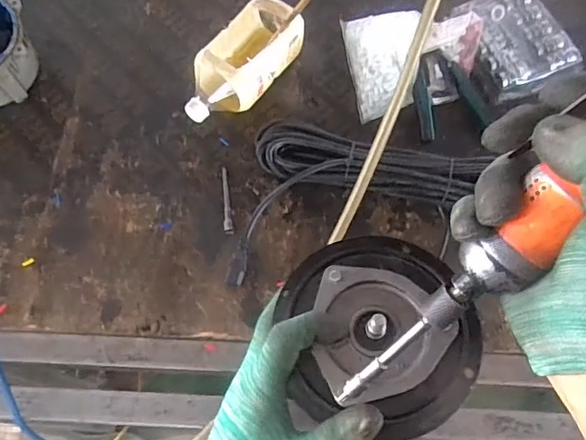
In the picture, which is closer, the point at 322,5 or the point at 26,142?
the point at 26,142

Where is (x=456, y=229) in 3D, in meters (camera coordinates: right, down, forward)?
(0.082, 0.005, 0.256)

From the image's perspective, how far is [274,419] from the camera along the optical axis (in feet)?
1.080

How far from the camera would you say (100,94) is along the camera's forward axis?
2.508 feet

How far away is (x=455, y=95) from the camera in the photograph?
0.756 m

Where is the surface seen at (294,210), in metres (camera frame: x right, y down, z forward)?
(0.001, -0.012, 0.684)

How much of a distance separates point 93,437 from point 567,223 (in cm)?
132.5

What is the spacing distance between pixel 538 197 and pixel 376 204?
45.3cm

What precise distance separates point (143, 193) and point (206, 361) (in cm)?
25.4

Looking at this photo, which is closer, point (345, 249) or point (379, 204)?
point (345, 249)

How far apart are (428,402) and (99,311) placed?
0.446 meters

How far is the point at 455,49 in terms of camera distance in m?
0.772

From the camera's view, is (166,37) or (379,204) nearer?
(379,204)

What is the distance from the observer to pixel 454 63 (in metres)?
0.766

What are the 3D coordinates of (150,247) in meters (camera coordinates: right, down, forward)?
(-0.190, 0.037, 0.661)

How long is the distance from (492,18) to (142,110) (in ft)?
1.812

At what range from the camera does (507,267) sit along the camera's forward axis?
0.255 m

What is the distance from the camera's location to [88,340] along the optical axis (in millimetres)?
606

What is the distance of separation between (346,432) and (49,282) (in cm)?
48.2

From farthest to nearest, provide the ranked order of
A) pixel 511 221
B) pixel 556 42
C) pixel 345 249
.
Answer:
1. pixel 556 42
2. pixel 345 249
3. pixel 511 221

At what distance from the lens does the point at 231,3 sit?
2.769 feet

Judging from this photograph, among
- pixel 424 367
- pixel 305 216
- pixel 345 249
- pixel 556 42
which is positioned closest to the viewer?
pixel 424 367

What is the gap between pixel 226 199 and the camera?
0.686 m
